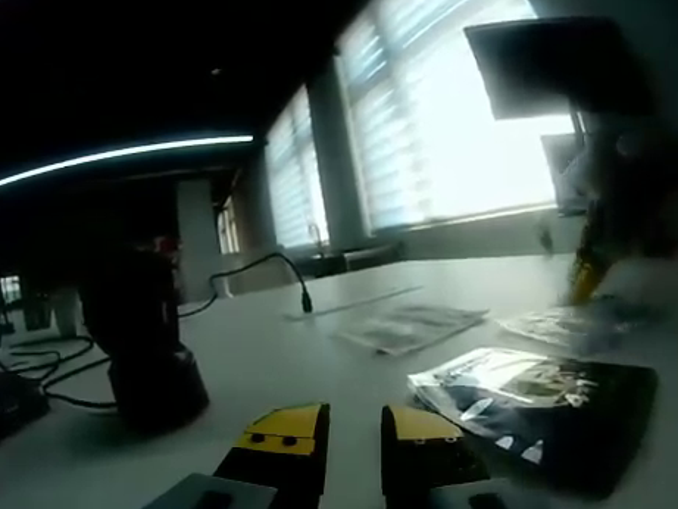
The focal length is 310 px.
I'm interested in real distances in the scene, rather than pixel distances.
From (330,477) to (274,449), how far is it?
0.08m

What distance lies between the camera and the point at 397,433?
8.9 cm

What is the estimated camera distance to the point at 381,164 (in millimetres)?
2224

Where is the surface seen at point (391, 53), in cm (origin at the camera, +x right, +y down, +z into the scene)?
(37.0, -144.9, 187.8)

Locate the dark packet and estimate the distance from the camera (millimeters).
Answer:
[541, 409], 132 millimeters

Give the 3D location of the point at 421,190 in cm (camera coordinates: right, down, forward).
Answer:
(52.6, -41.5, 192.5)

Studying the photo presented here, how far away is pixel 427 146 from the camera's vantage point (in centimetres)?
181.0

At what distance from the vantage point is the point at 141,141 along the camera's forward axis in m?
3.24

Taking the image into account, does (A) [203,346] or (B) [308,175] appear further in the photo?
(B) [308,175]

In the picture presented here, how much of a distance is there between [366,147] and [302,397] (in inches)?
91.79

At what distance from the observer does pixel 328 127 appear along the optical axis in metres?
2.71

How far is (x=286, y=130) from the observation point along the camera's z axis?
142.84 inches

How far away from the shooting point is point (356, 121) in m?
2.40

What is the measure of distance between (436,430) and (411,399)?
0.13 meters

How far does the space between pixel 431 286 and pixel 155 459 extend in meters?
0.63

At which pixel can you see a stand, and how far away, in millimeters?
(153, 349), 196 millimeters

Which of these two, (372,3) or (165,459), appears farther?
(372,3)

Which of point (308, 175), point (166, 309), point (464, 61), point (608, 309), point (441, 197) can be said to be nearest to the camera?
point (166, 309)

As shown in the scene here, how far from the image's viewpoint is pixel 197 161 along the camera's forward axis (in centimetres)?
426.0
